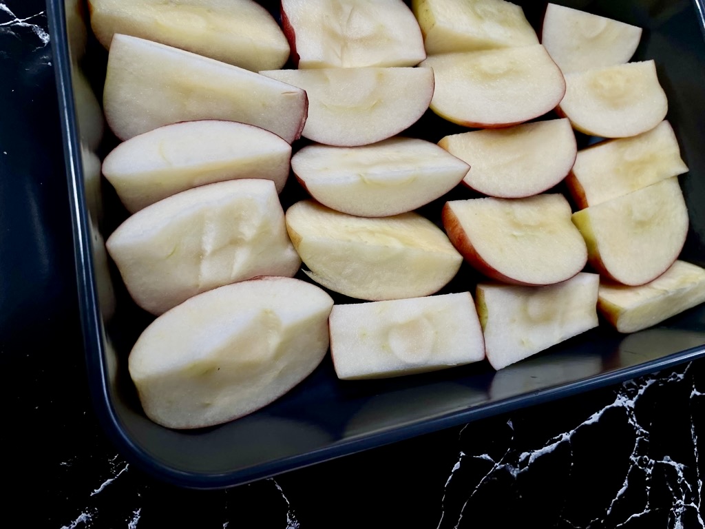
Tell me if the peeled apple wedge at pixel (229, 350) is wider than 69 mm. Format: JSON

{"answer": false}

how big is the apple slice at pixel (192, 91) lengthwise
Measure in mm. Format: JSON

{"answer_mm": 69}

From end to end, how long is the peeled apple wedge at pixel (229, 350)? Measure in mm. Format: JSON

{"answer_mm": 71}

